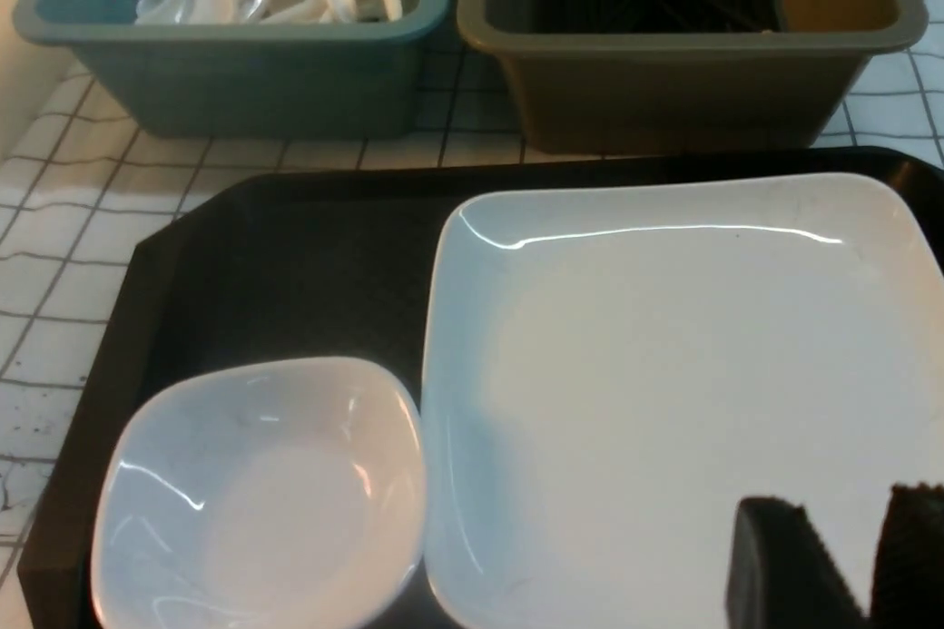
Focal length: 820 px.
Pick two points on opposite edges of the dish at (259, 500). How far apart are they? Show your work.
Physical span ≈ 12.6 cm
Edges: (97, 504), (424, 504)
Apparent span = 424 - 97 = 327 px
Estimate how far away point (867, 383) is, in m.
0.385
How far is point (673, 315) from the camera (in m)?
0.414
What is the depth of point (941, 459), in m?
0.359
